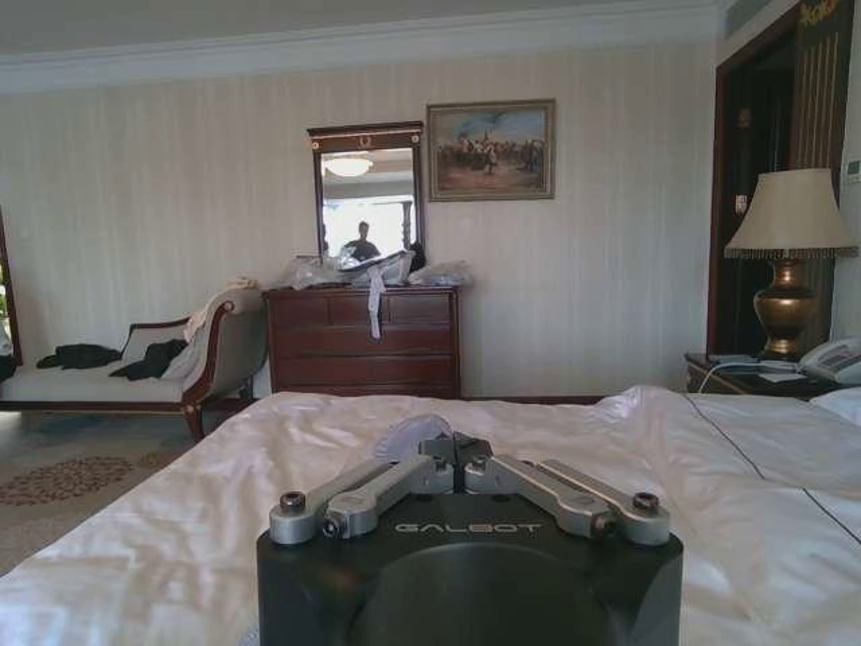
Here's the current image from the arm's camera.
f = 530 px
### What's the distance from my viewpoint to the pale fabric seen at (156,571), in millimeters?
760mm

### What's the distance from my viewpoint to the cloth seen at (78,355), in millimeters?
3650mm

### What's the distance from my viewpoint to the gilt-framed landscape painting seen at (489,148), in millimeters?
3379mm

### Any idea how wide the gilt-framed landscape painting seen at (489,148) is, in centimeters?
79.0cm

